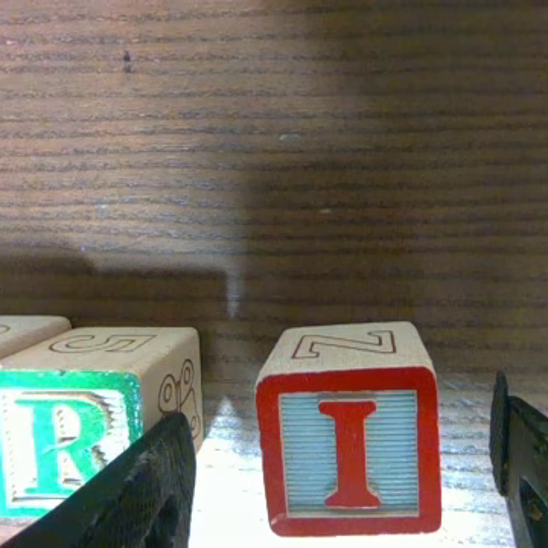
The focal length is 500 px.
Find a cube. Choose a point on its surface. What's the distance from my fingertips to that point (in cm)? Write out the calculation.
Where the fingertips would meet: at (331, 453), depth ≈ 9.5 cm
Cube: at (346, 381), depth ≈ 8.1 cm
Forward = object depth - fingertip depth = 8.1 - 9.5 = -1.4 cm
Right of the fingertips ≈ 0.2 cm
Down from the fingertips ≈ -1.7 cm
Straight-line distance = √(forward² + right² + down²) = √((-1.4)² + 0.2² + (-1.7)²) = 2.2 cm
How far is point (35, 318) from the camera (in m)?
0.111
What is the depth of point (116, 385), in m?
0.084
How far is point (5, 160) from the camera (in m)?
0.111
